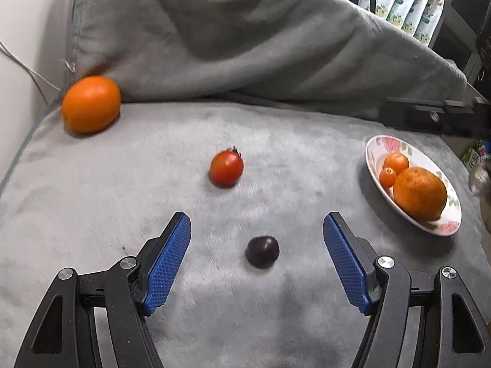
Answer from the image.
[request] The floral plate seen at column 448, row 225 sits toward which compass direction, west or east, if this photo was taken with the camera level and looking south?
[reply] west
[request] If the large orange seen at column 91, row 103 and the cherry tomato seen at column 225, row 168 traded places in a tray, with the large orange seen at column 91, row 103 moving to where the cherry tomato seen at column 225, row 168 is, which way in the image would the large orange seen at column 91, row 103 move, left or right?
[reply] right
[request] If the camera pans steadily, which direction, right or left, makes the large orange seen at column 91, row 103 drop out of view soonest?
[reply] right
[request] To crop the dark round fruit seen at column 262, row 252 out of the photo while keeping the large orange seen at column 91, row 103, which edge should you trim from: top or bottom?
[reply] bottom
